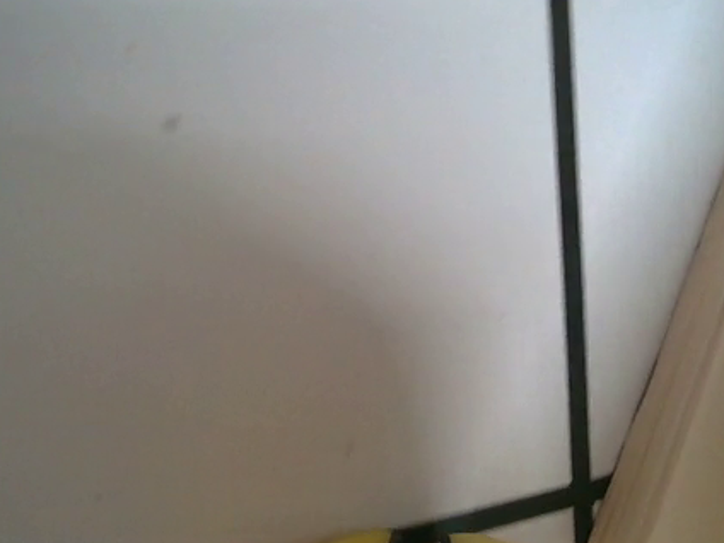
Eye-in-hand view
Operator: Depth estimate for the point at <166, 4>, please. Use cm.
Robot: 8.0cm.
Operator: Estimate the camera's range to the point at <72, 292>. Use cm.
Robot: 7.7cm.
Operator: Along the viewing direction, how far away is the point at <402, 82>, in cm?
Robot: 8.9cm.
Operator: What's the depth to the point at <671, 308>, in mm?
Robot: 105mm.
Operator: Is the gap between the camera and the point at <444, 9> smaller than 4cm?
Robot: No.
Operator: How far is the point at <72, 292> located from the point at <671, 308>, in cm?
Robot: 8.7cm.
